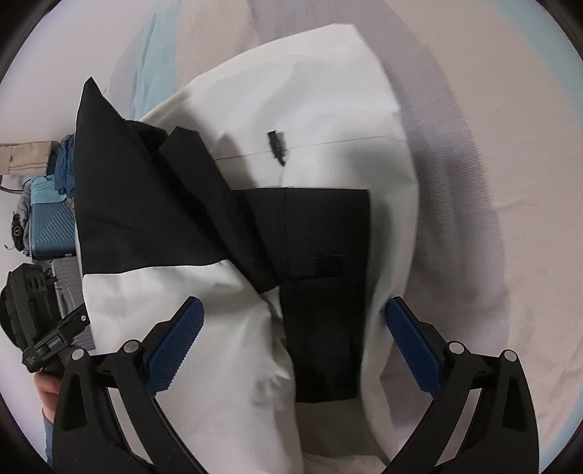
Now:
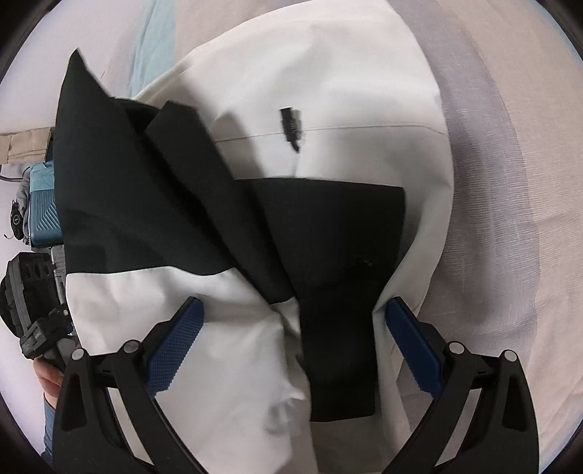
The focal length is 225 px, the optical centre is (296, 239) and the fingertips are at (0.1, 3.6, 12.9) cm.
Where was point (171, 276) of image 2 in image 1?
[174, 272]
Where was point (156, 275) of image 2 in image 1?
[160, 272]
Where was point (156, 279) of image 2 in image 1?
[160, 275]
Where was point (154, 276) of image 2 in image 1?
[158, 273]
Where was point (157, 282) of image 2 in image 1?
[161, 278]
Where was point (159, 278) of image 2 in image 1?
[163, 274]
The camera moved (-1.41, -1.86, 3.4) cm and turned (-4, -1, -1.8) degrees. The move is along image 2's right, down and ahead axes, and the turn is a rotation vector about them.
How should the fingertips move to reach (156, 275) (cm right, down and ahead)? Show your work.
Same point in image 1: (160, 272)
Lens distortion: too large to triangulate
Estimated depth ≈ 14.0 cm
Right of the camera ≈ -10.2 cm
Down from the camera ≈ 2.7 cm
Offset = (right, down, depth) - fingertips = (-10.2, 2.7, 14.0) - (0.1, 3.6, 12.9) = (-10.3, -0.9, 1.1) cm
Is that point where the fingertips would close? no
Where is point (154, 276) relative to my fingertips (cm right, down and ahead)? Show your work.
Same point in image 1: (158, 273)
Lens distortion: too large to triangulate
Estimated depth ≈ 14.1 cm
Right of the camera ≈ -10.5 cm
Down from the camera ≈ 2.8 cm
Offset = (right, down, depth) - fingertips = (-10.5, 2.8, 14.1) - (0.1, 3.6, 12.9) = (-10.6, -0.8, 1.2) cm
Is that point where the fingertips would close? no
